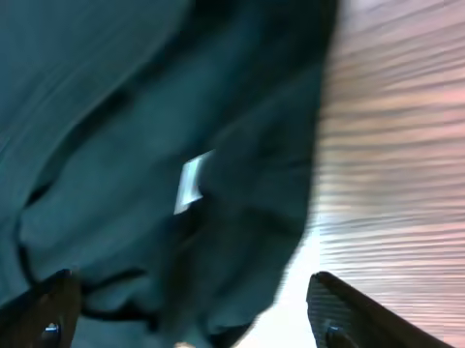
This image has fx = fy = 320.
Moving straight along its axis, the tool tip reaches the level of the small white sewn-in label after 10.4 centimetres.
